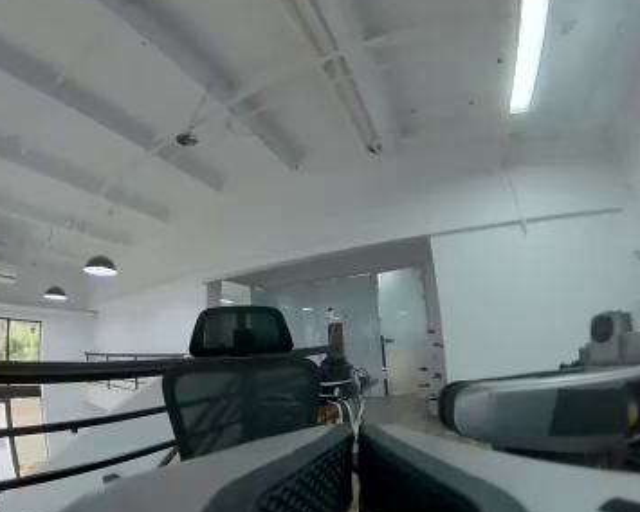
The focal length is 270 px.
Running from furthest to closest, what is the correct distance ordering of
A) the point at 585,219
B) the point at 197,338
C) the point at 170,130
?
the point at 170,130 > the point at 585,219 > the point at 197,338

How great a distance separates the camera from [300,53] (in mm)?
2250

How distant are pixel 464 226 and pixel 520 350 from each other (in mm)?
1434

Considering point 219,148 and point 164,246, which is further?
point 164,246

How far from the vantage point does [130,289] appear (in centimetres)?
513.0

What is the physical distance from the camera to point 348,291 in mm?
5026

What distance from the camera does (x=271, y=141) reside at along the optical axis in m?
3.281

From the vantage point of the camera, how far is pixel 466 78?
2251 millimetres

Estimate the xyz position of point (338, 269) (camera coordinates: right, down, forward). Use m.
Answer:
(0.322, 0.241, 4.859)

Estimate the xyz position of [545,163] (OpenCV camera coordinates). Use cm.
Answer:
(247.5, -112.3, 239.5)

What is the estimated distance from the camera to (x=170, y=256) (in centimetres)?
468.0

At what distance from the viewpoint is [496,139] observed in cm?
269.0

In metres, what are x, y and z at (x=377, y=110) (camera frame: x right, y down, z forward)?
(0.581, -1.554, 2.687)

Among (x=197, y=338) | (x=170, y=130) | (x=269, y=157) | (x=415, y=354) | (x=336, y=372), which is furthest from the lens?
(x=415, y=354)

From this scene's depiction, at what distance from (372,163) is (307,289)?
9.536 ft

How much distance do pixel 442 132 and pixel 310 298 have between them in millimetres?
3701

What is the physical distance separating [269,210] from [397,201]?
1.799 meters

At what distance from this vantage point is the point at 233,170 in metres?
4.022

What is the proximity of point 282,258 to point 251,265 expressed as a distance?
20.42 inches

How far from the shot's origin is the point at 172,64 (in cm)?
210.8

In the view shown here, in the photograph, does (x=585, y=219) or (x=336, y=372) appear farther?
(x=585, y=219)

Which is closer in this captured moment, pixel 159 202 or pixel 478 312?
pixel 478 312

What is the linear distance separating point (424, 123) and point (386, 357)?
3.804 m
